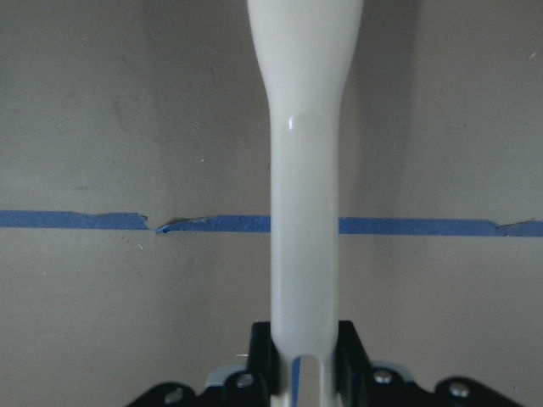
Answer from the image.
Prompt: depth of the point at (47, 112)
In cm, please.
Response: ~19.0cm

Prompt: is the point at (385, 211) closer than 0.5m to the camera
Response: yes

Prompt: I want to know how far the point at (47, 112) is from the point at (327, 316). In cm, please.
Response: ~16.3cm

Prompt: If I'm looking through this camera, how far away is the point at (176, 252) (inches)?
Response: ~8.6in

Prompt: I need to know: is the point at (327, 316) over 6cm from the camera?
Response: yes

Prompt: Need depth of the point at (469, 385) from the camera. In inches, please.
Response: ~4.1in

